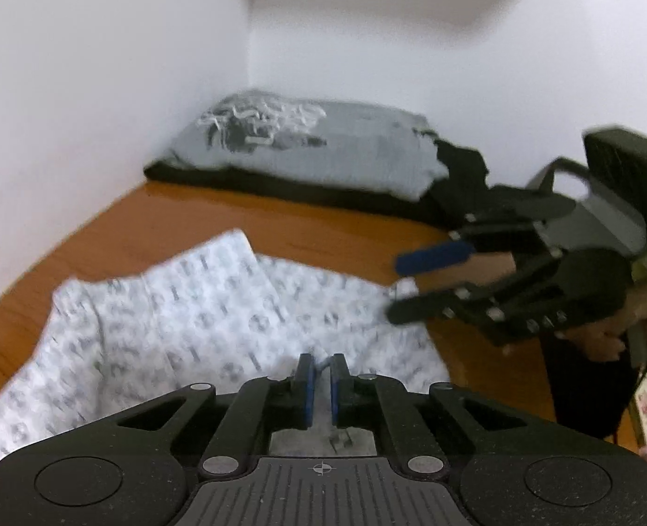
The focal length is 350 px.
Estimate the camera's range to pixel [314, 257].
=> 10.7 inches
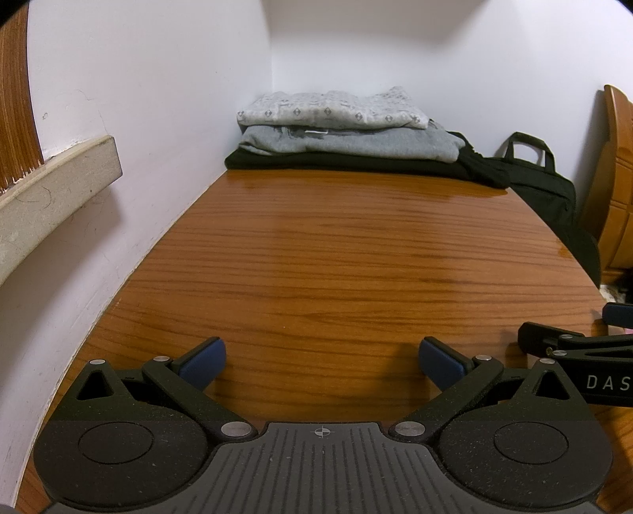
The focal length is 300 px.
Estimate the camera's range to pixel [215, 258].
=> 7.7 inches
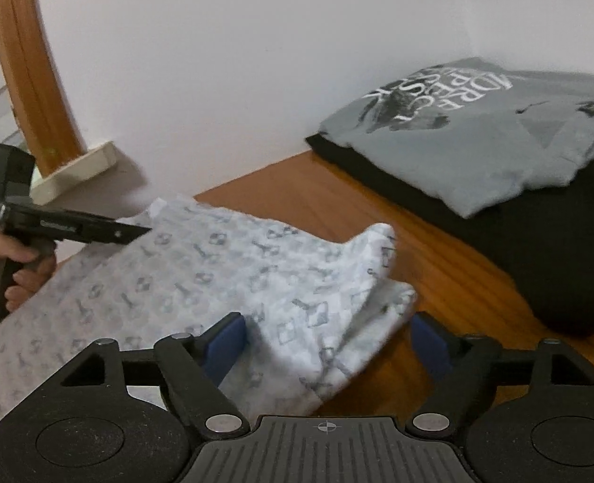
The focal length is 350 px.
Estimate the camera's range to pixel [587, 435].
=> 1.6 inches
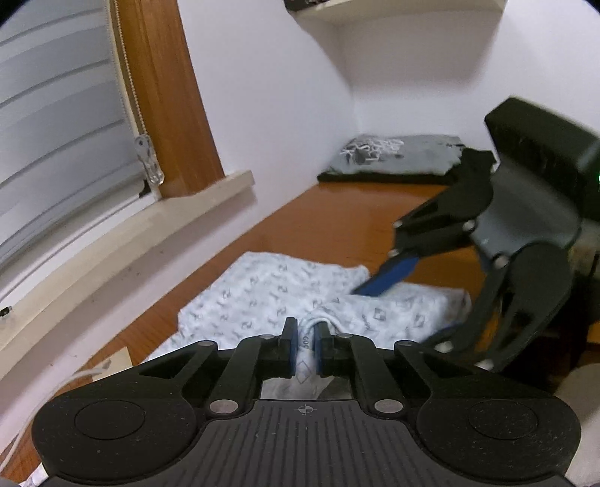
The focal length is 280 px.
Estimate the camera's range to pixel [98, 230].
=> 14.3 inches
